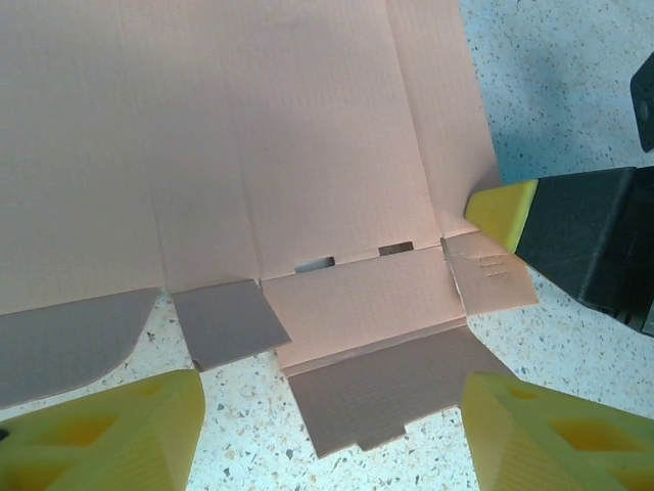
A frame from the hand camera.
**Question:** How far away from the viewer does the surface at (477, 59) sit in m?
**Answer:** ~0.270 metres

**Question:** How far do you reckon the surface at (62, 363) is from the paper box @ (266, 143) in m?
**Answer:** ~0.125 metres

**Question:** So how far away from us is the paper box @ (266, 143) in this picture in m?
**Answer:** ~0.194 metres

